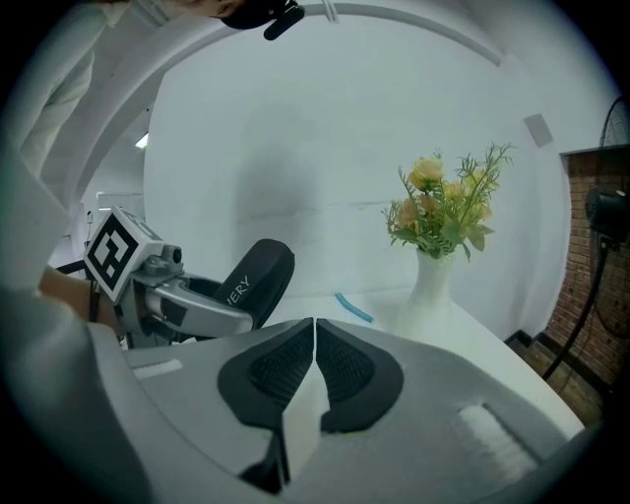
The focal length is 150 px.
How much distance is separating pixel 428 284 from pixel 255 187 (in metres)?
0.49

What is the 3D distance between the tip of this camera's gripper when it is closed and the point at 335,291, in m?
0.38

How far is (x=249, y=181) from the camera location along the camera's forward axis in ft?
1.39

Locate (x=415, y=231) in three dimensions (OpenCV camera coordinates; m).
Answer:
(0.129, -0.023, 0.171)

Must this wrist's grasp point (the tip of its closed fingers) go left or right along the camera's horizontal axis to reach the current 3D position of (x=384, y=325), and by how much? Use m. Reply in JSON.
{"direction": "right", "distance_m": 0.166}

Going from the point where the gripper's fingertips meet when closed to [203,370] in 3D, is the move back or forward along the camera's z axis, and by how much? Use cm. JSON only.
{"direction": "back", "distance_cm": 6.6}

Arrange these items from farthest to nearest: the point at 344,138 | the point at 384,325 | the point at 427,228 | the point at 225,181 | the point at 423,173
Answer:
1. the point at 225,181
2. the point at 344,138
3. the point at 384,325
4. the point at 427,228
5. the point at 423,173

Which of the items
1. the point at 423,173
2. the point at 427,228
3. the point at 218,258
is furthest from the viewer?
the point at 218,258

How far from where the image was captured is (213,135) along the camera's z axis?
1.293 ft

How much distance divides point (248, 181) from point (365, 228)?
1.294 ft

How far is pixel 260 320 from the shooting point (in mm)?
147

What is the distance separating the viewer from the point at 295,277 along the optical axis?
0.47 m

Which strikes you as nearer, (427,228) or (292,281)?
(427,228)

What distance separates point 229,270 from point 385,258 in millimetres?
529

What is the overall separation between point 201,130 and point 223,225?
400mm

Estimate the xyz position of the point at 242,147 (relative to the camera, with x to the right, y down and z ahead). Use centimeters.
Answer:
(-24.1, -33.7, 40.3)

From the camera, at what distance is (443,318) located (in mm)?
168

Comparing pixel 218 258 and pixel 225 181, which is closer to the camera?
pixel 225 181

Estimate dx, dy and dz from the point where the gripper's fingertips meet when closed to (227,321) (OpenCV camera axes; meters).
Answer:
(-0.071, 0.011, 0.007)

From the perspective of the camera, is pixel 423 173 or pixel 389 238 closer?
pixel 423 173

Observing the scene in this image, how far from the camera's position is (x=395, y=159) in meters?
0.39

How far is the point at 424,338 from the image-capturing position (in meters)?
0.17

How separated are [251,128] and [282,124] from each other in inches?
4.16

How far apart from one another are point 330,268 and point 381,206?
0.810ft

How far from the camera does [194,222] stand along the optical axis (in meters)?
0.46

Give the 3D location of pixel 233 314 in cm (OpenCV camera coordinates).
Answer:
(-7.4, 5.8, 11.7)

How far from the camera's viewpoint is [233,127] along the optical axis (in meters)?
0.39
